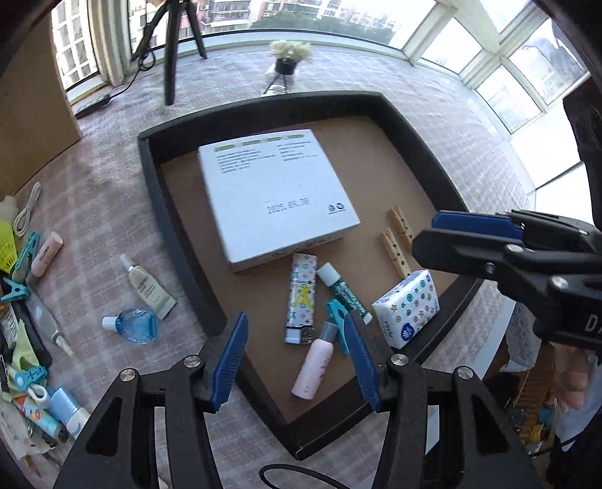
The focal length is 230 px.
quick check: the blue bottle @ x=134, y=325 or the green lip balm @ x=344, y=293 closer to cam?
Answer: The blue bottle sits closer.
Could you check which is nearer to the camera, the flower vase @ x=288, y=60 or the pink bottle @ x=314, y=367?
Answer: The pink bottle is the nearer one.
Please tell me whether the black tray @ x=166, y=211 or the patterned lighter @ x=301, y=297 is farther from the camera.
Answer: I'd go with the patterned lighter.
Now find how far the cream tube @ x=151, y=288 is from the tissue pack @ x=408, y=307. I need it in inches.
Answer: The distance is about 8.9 inches.
Need depth of the spot at x=298, y=286 from the camera. I need it in inches.
Answer: Close to 7.5 inches.
Is the distance from the camera to the teal clip @ x=335, y=316 greater than the distance to the cream tube @ x=151, y=288? (yes/no)
Answer: yes
The tissue pack @ x=408, y=307 — depth in inches?
Answer: 7.7 inches, roughly.
